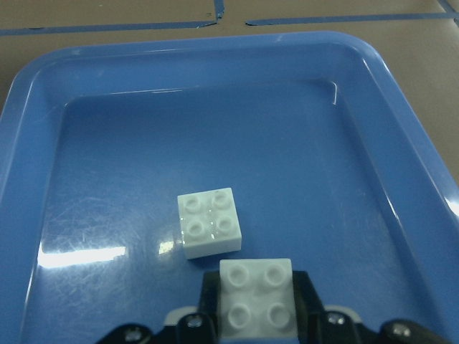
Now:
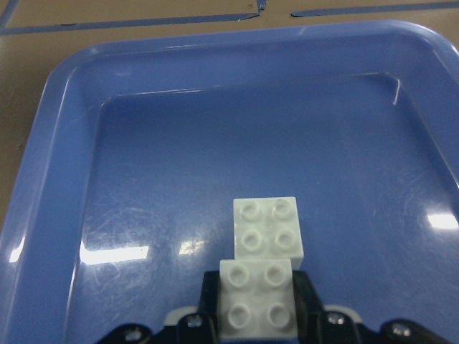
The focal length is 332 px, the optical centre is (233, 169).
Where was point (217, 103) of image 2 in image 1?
[173, 104]
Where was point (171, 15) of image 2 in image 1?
[135, 21]
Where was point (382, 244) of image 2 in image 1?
[310, 226]
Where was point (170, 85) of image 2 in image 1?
[130, 87]
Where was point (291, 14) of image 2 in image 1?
[246, 23]
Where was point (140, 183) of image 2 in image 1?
[99, 176]
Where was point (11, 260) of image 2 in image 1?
out of view
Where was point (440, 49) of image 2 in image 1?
[368, 59]
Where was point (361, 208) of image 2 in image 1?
[294, 196]
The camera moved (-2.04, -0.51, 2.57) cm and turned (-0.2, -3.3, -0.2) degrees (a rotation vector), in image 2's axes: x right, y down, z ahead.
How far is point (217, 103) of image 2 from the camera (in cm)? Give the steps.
In image 1: (173, 104)
Lens distortion: small
Corrected for the turn = (173, 104) rotated by (0.2, 3.3, 0.2) degrees = (193, 103)
Shift in x = 193 − 217 = -24 px
Pixels from centre = 193 − 233 = -40 px
Depth = (focal length × move right − pixels from centre × move ahead) / shift = (332 × (-2.04) − (-40) × 2.57) / (-24) = (-677.28 − (-102.8)) / (-24) = -574.48 / (-24) = 23.9 cm
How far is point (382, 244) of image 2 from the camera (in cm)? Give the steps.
In image 1: (310, 226)
Lens distortion: small
Corrected for the turn = (310, 226) rotated by (0.2, 3.3, 0.2) degrees = (330, 226)
Shift in x = 330 − 382 = -52 px
Pixels from centre = 330 − 233 = 97 px
Depth = (focal length × move right − pixels from centre × move ahead) / shift = (332 × (-2.04) − 97 × 2.57) / (-52) = (-677.28 − 249.29) / (-52) = -926.57 / (-52) = 17.8 cm
